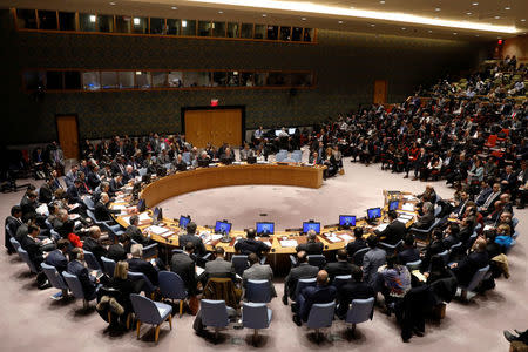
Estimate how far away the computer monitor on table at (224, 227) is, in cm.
776.2
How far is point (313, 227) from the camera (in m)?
7.86
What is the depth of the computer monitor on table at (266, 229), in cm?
780.1
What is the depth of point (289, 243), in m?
7.33
